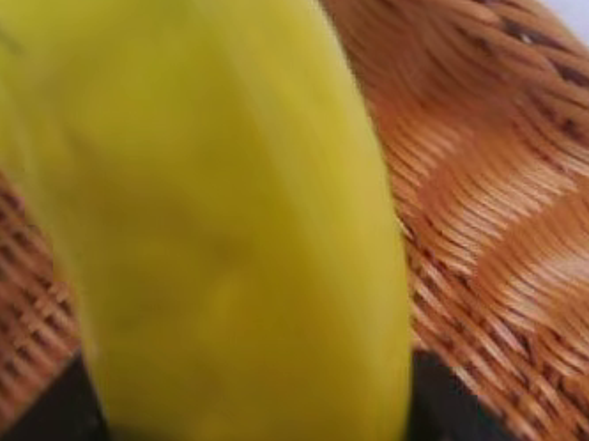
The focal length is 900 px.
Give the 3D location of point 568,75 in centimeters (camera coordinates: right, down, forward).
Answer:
(4.9, -2.6, 16.3)

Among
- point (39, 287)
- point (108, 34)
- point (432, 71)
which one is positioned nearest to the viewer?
point (108, 34)

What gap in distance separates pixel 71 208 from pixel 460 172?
0.419 ft

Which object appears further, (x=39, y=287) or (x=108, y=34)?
(x=39, y=287)

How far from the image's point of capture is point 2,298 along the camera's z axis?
21.5 centimetres

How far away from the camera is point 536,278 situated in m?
0.208

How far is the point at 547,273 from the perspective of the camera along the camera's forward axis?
204 mm

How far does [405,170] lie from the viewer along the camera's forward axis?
211mm

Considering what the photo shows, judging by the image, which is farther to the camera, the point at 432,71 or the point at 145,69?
the point at 432,71

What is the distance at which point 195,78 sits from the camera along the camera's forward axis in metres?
0.080

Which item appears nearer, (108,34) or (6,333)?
(108,34)

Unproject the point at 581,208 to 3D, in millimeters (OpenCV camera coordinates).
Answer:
(57, -3, 183)

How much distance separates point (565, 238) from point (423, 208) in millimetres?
35

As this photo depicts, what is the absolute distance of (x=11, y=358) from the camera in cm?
21.4

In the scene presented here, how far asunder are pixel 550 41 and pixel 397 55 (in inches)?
1.39

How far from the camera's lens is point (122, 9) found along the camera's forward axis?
0.078m

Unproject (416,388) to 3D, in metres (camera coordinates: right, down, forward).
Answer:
(0.014, 0.019, 0.107)

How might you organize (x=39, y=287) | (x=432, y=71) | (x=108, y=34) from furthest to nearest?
(x=39, y=287), (x=432, y=71), (x=108, y=34)

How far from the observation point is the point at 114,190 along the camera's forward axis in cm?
8.4

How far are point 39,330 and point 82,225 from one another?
137 millimetres

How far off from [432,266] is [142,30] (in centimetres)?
15.5

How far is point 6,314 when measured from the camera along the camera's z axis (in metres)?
0.214
